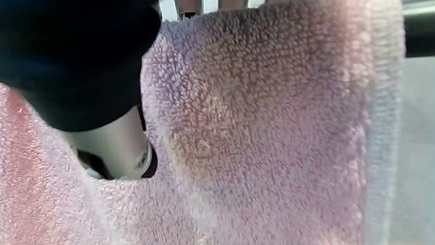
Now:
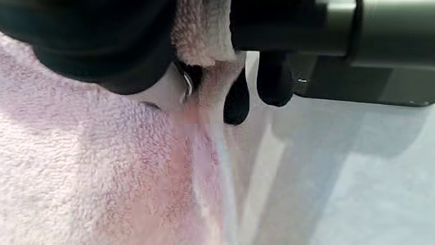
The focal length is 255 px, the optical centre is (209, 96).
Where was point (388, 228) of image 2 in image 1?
out of view
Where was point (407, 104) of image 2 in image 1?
out of view
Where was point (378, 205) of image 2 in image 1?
out of view
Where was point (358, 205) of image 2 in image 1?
out of view
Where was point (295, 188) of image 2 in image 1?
out of view
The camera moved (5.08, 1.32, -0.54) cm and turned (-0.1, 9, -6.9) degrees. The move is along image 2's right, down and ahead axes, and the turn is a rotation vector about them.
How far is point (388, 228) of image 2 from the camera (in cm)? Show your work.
Same point in image 1: out of view, so can't triangulate
Depth ≈ 17.2 cm
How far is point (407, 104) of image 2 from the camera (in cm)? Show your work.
Same point in image 1: out of view, so can't triangulate
Depth ≈ 15.7 cm
